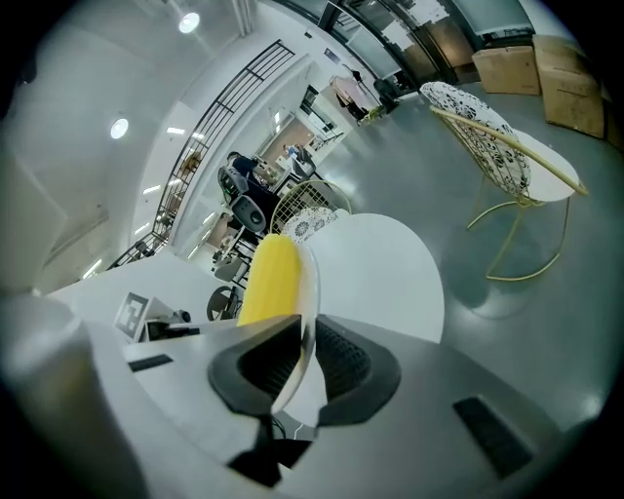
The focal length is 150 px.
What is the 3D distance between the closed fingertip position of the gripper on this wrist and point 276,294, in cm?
3.2

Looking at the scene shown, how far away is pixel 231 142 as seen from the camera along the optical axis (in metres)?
3.31

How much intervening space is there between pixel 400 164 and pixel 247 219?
1.90 m

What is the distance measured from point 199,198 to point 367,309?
5.21 meters

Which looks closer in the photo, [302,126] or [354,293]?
[354,293]

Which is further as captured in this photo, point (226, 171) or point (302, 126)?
point (302, 126)

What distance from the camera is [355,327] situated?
3.18 inches

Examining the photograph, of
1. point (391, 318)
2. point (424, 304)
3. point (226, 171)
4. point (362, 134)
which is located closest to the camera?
point (424, 304)

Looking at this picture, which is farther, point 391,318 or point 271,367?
point 391,318

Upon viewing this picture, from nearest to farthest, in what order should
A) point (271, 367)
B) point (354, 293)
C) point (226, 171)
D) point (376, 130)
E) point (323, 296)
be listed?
point (271, 367), point (354, 293), point (323, 296), point (226, 171), point (376, 130)

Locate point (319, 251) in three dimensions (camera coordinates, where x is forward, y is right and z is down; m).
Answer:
(0.439, 0.023, 0.018)

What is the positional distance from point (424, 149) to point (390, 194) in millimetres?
724

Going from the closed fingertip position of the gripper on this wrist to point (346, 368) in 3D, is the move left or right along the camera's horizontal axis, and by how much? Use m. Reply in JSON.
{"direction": "right", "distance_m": 0.028}

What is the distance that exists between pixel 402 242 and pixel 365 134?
3.63 meters

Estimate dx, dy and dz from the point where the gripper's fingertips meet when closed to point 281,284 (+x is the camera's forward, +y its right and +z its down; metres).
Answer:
(0.023, -0.020, -0.019)

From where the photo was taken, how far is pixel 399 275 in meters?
0.22

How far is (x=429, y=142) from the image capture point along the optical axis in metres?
1.19

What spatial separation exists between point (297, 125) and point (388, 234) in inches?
239.73

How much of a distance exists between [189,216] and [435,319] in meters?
5.76

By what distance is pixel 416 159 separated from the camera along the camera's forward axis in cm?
124.8

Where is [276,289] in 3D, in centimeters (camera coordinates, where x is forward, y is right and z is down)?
(12.7, -3.1, 3.9)

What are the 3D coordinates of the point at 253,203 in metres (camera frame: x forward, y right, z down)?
(1.535, -0.632, -0.471)

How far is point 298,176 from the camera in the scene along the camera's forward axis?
6.128 ft

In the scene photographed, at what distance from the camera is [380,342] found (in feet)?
0.21

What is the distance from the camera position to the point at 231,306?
182.7 centimetres

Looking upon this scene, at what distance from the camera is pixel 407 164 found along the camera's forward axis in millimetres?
1332

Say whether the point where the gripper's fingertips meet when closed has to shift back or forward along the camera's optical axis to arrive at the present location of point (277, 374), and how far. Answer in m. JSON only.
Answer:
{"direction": "back", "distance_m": 0.030}
